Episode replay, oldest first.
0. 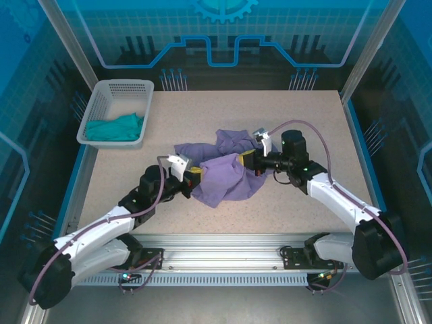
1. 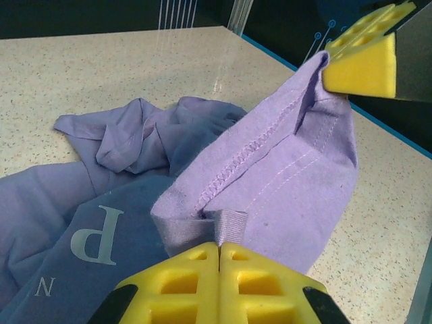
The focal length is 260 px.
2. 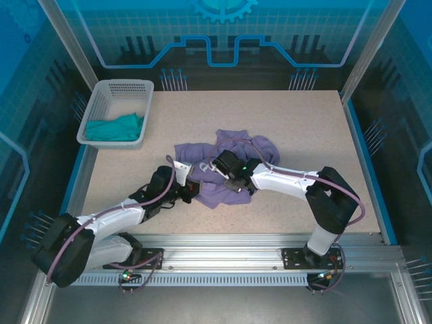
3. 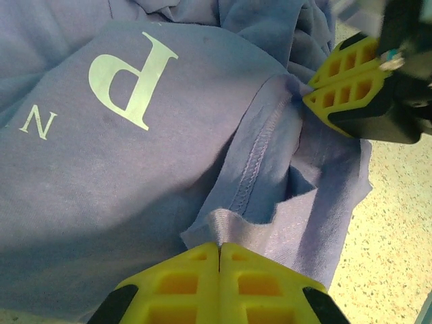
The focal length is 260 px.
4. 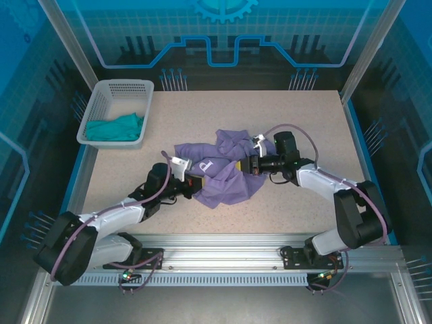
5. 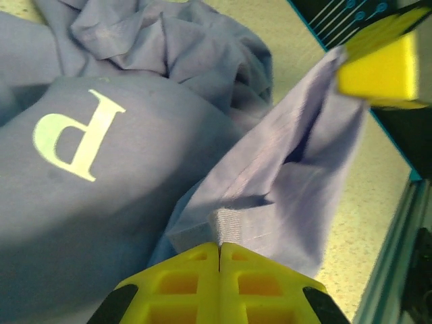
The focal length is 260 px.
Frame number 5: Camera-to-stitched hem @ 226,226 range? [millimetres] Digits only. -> 96
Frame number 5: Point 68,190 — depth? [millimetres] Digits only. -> 125
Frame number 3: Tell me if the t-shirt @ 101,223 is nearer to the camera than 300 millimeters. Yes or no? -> yes
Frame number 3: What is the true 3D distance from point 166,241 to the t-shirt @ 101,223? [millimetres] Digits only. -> 35
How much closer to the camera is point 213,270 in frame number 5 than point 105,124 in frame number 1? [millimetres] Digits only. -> 279
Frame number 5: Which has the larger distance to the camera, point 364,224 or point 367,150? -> point 367,150
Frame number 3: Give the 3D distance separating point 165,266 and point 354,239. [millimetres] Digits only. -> 207
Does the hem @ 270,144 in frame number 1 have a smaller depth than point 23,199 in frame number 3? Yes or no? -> no
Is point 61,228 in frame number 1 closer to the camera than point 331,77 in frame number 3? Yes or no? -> no
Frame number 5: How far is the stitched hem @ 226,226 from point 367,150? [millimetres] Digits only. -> 484
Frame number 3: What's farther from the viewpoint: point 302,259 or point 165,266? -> point 302,259
